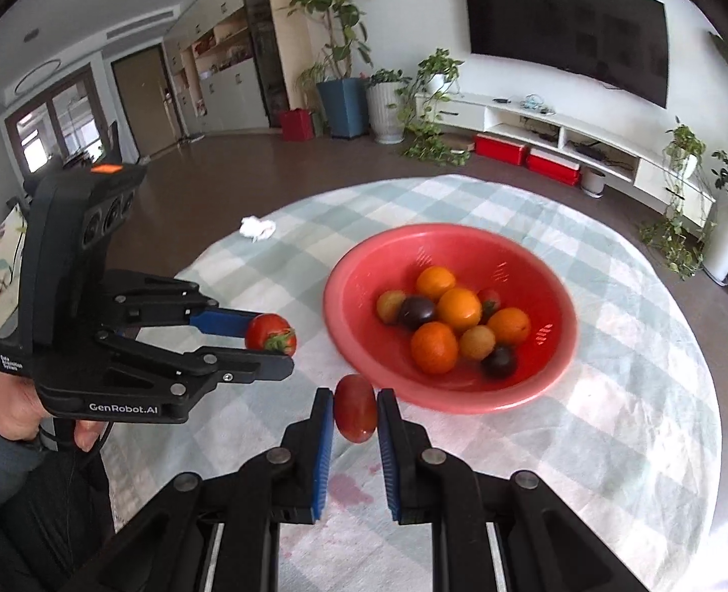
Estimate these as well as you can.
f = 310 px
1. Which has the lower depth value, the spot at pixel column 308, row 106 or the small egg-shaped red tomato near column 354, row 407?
the small egg-shaped red tomato near column 354, row 407
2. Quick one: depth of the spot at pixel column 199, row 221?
170.8 cm
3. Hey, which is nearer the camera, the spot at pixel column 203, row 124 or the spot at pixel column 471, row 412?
the spot at pixel column 471, row 412
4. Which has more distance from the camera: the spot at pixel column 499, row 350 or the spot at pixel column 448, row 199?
the spot at pixel column 448, row 199
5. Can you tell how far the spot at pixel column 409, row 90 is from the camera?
185.8 cm
